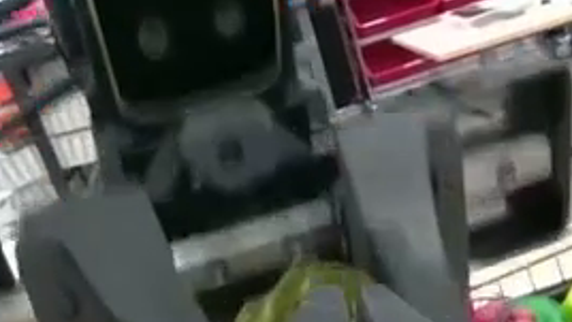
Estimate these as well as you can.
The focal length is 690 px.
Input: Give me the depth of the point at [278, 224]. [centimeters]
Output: ~17.4 centimeters.
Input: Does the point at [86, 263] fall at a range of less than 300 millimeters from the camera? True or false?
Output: True.
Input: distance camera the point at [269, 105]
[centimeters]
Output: ~18.0 centimeters.
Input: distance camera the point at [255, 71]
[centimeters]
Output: ~18.0 centimeters.
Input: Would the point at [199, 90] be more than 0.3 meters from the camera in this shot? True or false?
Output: False.
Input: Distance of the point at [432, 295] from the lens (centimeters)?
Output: ~12.8 centimeters.
